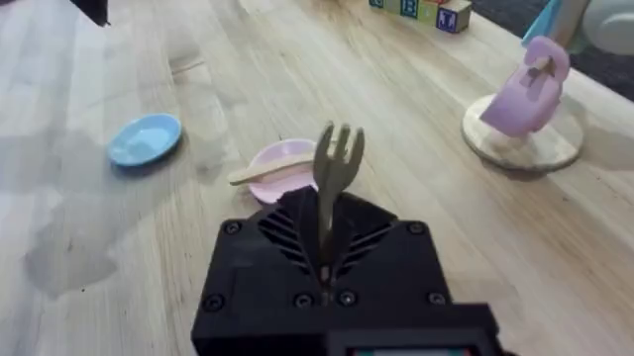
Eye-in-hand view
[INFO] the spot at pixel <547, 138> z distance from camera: 12.4 in
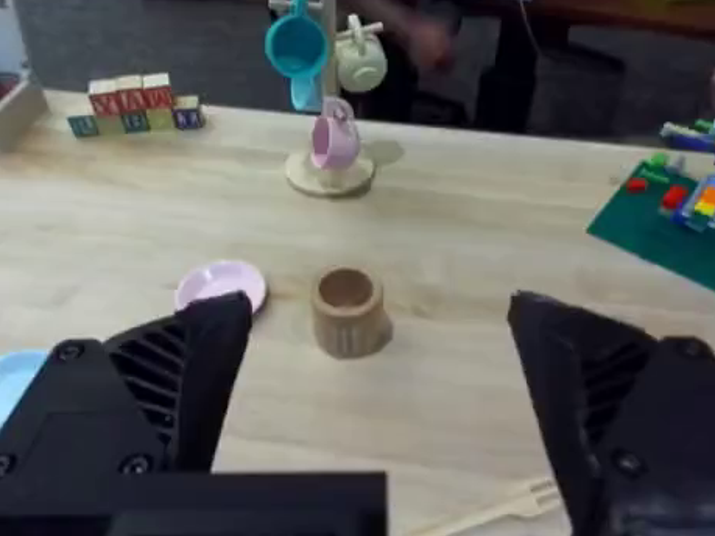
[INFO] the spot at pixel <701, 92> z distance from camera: 94.4 in
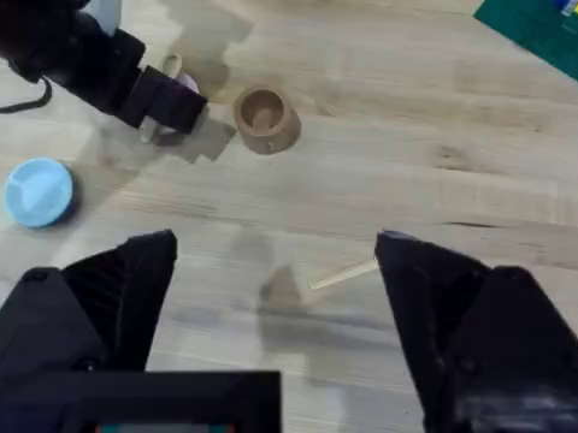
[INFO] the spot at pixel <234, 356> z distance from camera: 18.0 in
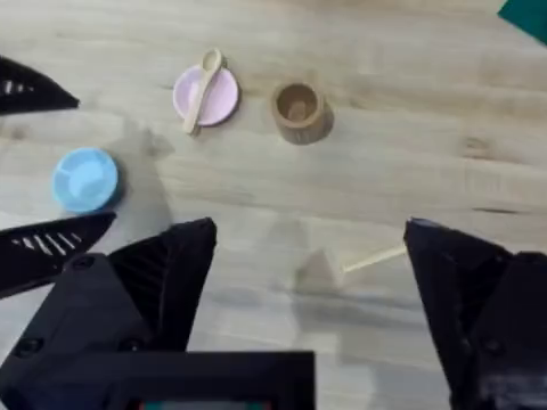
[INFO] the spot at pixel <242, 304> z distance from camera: 18.5 in
